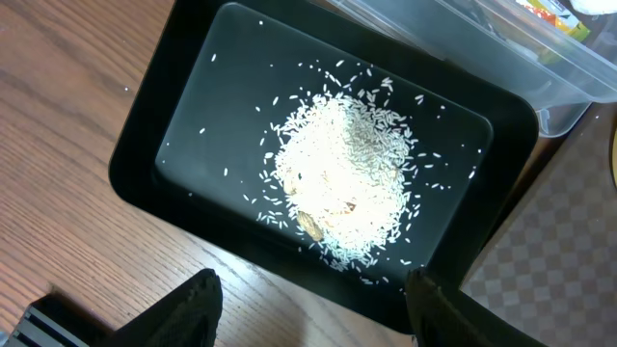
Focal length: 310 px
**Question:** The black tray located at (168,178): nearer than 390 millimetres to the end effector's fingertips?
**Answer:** Yes

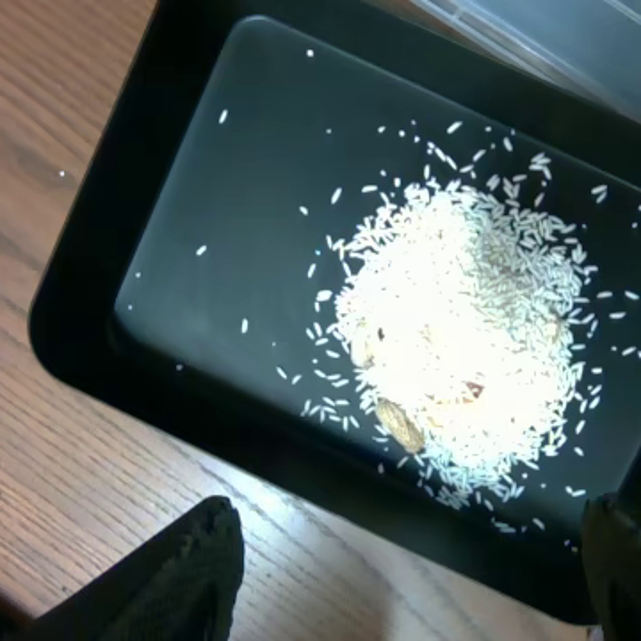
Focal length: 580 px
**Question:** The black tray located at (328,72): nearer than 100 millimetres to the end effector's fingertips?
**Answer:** No

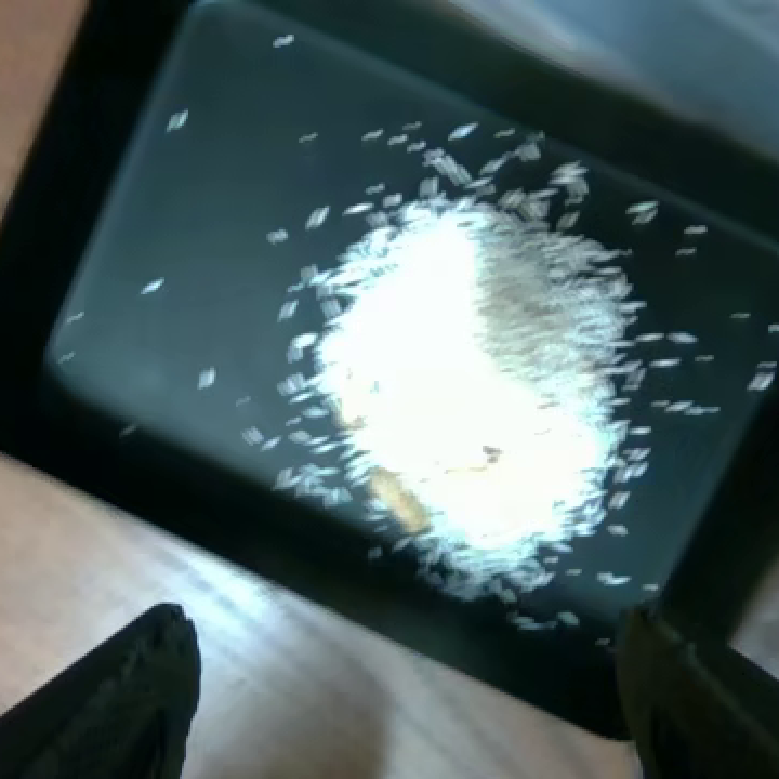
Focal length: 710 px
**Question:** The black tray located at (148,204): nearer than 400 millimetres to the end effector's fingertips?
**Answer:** Yes

